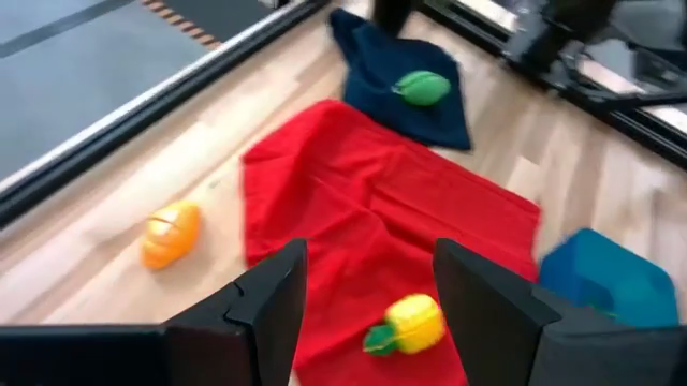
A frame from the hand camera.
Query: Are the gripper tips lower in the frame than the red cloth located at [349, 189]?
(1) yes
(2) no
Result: 1
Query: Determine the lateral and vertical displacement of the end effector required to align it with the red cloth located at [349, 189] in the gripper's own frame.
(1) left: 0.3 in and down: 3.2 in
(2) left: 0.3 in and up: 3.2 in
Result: 1
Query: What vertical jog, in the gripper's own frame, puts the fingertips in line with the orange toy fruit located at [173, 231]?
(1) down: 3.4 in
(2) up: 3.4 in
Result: 1
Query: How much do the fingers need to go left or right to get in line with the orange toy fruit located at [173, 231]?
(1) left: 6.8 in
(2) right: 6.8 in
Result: 1
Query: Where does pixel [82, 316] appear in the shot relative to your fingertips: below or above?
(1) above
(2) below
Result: 2
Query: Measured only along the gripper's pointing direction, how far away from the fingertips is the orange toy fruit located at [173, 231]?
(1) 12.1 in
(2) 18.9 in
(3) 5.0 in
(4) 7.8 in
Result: 4
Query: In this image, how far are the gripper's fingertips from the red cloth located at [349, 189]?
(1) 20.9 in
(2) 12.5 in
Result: 2
